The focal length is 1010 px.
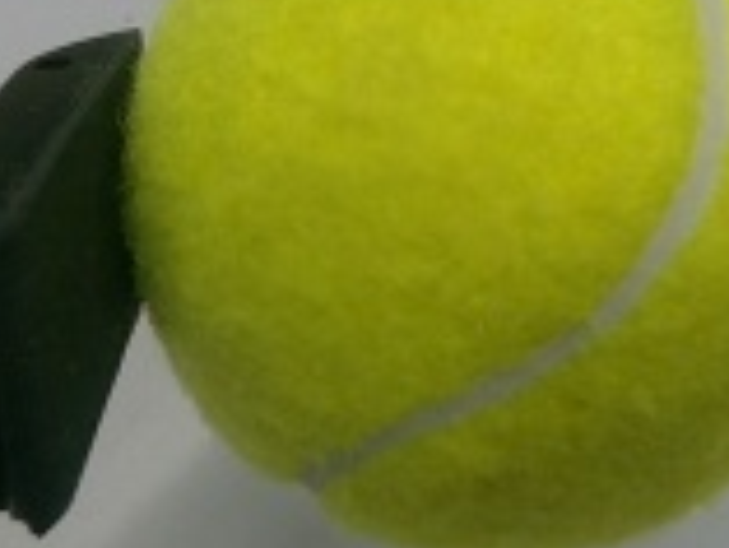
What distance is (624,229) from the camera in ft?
0.251

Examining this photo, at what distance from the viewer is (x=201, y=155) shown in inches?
3.49

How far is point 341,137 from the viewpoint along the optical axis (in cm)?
8.1

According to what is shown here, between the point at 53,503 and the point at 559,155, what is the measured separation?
52 mm

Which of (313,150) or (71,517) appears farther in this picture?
(71,517)

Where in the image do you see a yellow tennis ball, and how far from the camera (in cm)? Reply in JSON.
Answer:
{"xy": [503, 164], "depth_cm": 7.7}

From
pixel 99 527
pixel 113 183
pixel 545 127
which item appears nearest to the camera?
pixel 545 127

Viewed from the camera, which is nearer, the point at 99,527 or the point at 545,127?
the point at 545,127

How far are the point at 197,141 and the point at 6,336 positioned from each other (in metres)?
0.023

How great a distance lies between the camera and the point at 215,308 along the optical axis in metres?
0.090

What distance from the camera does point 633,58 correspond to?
0.252ft

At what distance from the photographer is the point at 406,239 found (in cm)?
7.9

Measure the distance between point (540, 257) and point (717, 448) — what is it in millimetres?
24

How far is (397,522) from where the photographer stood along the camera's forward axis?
9.1cm

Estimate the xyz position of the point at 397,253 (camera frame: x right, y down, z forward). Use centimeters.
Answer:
(0.3, -0.2, 8.0)

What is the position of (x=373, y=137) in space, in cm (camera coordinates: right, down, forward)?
(0.1, -1.1, 8.0)

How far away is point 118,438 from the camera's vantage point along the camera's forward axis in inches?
7.04
